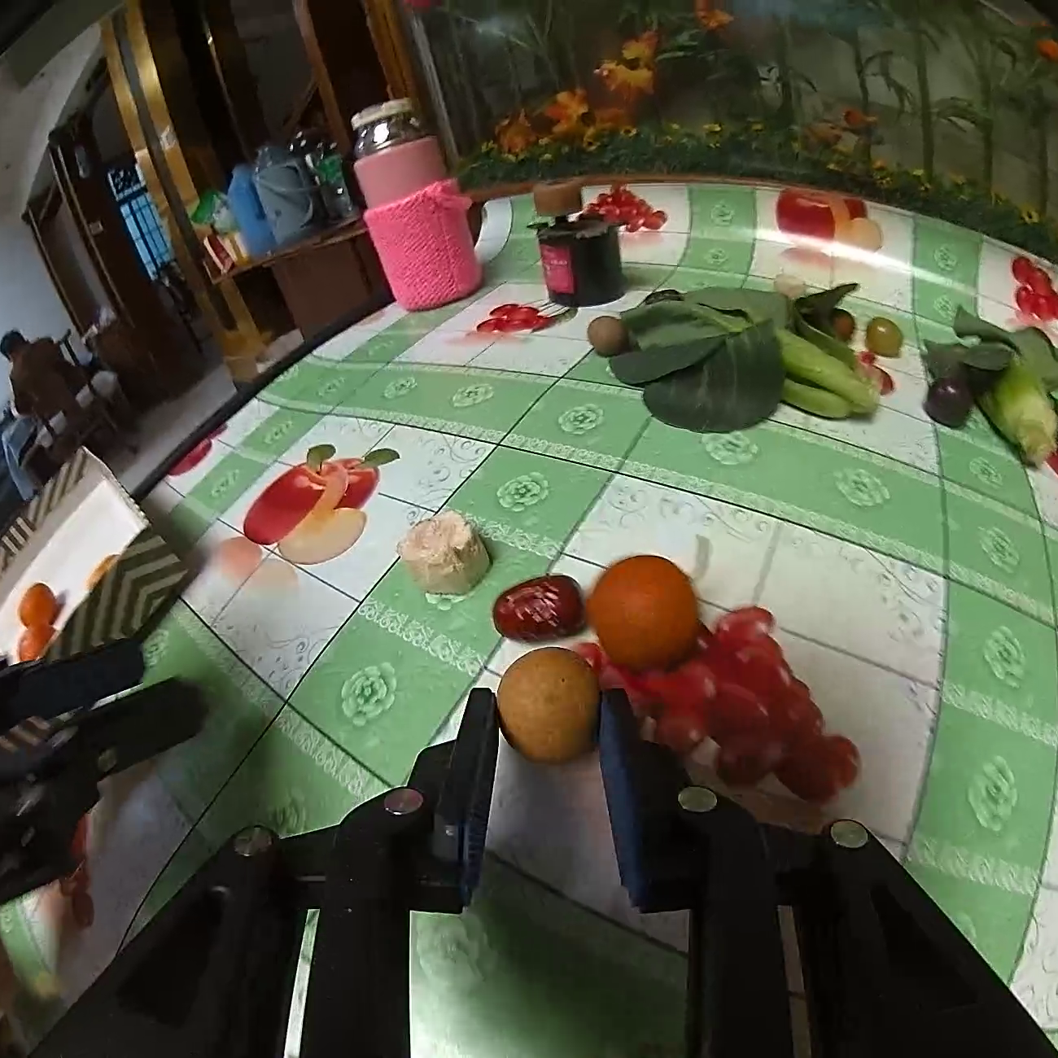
Compared with the tan round fruit seen at (x=546, y=712), the leafy greens sits to the right in the photo.
Going from the leafy greens seen at (x=705, y=358) to the pink knitted jar seen at (x=424, y=236) in camera left/right, up/down and forward/back terms: 6.3 inches to the left, 6.4 inches up and 4.4 inches forward.
Toward the tan round fruit seen at (x=546, y=712), the leafy greens must move in the image in this vertical direction: down.
Compared with the tan round fruit seen at (x=546, y=712), the pink knitted jar is, in distance from the camera, farther.
